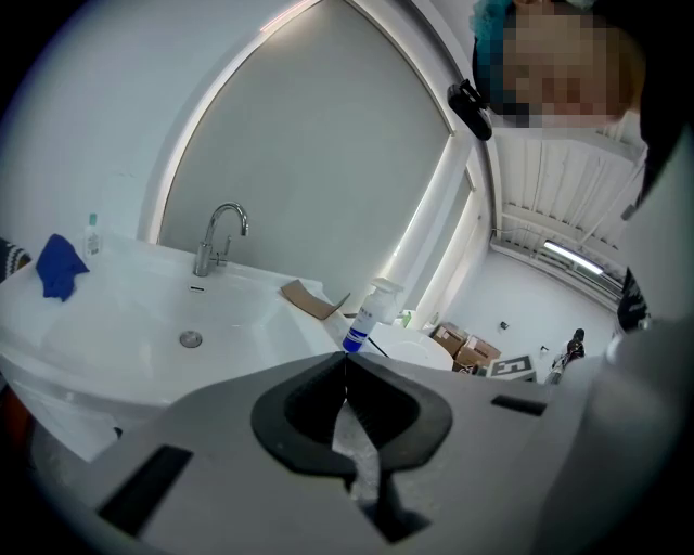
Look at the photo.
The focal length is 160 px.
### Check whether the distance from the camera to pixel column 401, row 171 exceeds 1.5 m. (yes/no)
No.

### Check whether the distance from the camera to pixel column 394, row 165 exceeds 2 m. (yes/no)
No.

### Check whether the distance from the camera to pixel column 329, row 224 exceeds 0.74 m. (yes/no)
Yes.

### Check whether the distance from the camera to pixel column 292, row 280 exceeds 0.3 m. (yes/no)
Yes.

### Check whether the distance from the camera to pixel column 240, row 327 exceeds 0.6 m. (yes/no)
No.

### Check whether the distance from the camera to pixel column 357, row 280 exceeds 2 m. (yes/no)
No.

